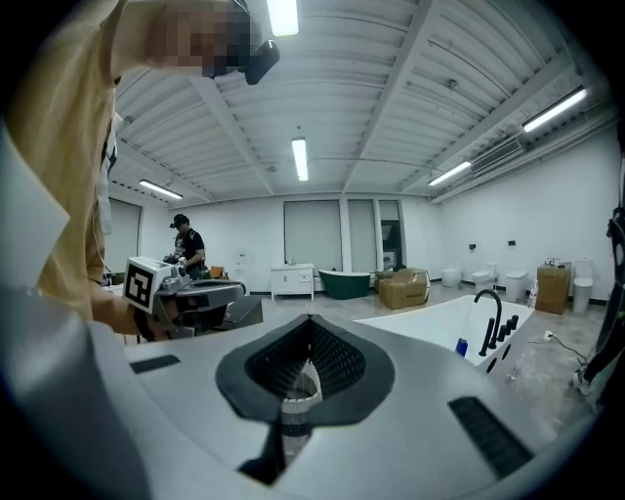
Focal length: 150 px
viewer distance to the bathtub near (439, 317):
1.01 meters.
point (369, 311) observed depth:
2.43 meters.
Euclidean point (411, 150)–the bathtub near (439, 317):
2.78 meters.
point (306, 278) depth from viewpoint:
3.33 meters.
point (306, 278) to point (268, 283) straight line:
1.19 meters.
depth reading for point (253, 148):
2.15 meters.
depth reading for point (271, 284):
3.32 meters.
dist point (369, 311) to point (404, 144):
3.03 meters.
